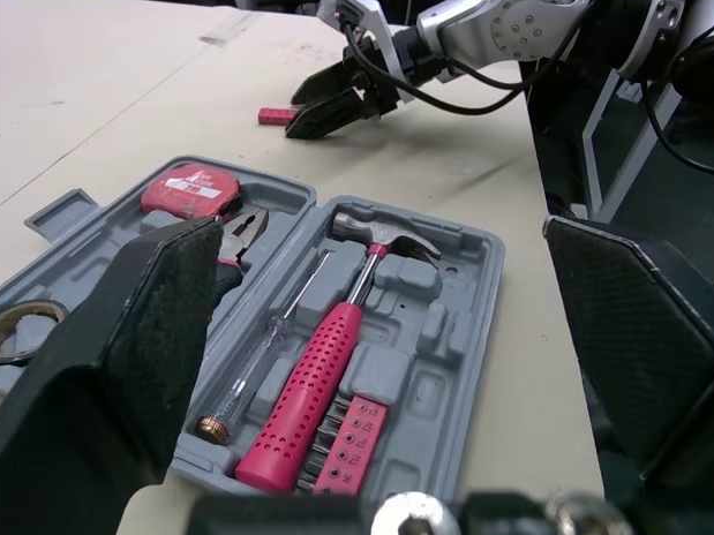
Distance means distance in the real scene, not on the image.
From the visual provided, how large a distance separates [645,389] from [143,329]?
0.243ft

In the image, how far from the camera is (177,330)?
0.242 feet

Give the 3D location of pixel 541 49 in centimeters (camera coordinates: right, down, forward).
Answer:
(13.8, -16.4, 33.4)

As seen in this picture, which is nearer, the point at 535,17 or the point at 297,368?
the point at 297,368

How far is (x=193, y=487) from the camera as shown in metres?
0.194

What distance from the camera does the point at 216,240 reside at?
9.5cm

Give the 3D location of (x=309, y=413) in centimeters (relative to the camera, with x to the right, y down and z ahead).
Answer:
(-2.0, 6.3, 19.5)

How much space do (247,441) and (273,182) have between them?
17.5 centimetres

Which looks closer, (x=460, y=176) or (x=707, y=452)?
(x=707, y=452)

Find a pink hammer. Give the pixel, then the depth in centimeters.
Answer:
(317, 366), 20.9 centimeters

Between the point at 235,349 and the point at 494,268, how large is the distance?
6.04 inches

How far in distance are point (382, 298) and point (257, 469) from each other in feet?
0.382

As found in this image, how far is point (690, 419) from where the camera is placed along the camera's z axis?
0.060 m

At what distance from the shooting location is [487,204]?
344 millimetres

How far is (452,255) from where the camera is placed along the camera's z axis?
28.6cm

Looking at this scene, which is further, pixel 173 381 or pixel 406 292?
pixel 406 292

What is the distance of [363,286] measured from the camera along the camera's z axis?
0.253m

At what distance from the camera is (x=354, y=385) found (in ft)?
0.664
